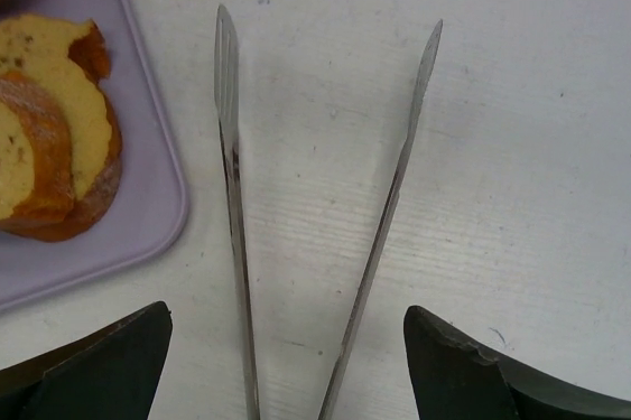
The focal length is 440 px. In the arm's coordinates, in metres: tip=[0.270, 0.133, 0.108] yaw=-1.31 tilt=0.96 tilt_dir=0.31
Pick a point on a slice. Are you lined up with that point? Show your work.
Slice: pixel (8, 179)
Where the gripper would land if lowered straight down: (303, 310)
Error right in the image ≈ -0.133 m
Error up in the image ≈ 0.059 m
Image right, in the arm's axes = (cos(yaw), sin(yaw)) = (cos(-1.31), sin(-1.31)) = (0.258, -0.966)
Image up, in the arm's axes = (-sin(yaw), cos(yaw)) = (0.966, 0.258)
Move = error right · image right + error up · image up = -0.133 · (0.258, -0.966) + 0.059 · (0.966, 0.258) = (0.023, 0.144) m
New position = tip + move = (0.270, 0.133) + (0.023, 0.144) = (0.293, 0.277) m
Length of the move = √(0.023² + 0.144²) = 0.146 m
Lined up (within 0.02 m)? 0.146 ≥ 0.02, so no
